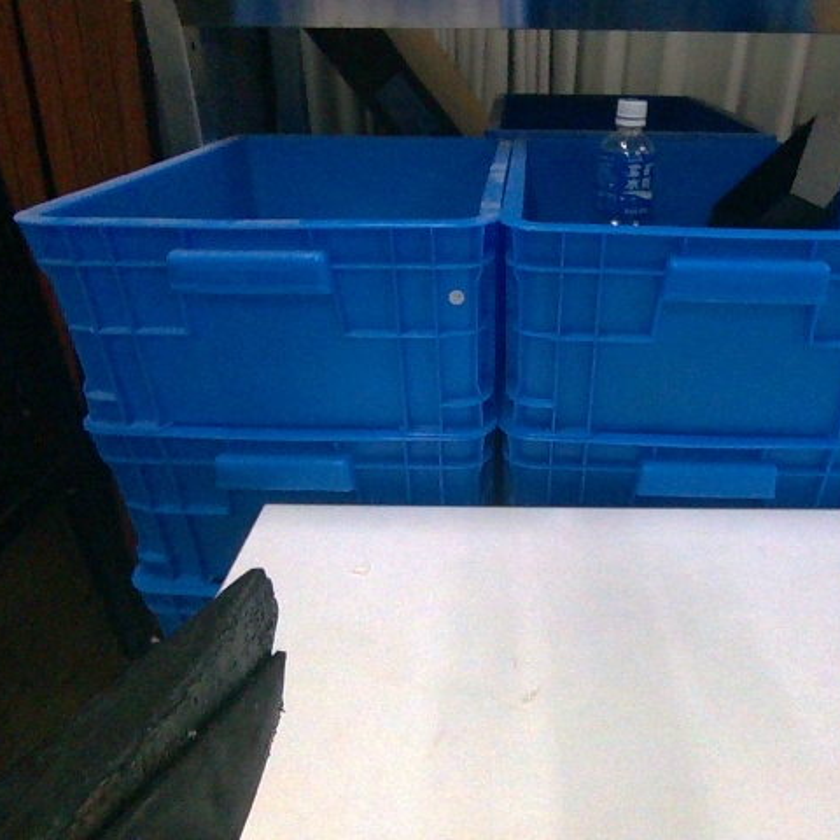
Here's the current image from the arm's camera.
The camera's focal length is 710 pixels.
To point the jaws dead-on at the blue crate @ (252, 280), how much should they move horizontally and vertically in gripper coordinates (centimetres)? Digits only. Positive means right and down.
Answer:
-17.2, 7.5
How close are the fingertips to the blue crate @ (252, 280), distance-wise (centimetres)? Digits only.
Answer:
41.1
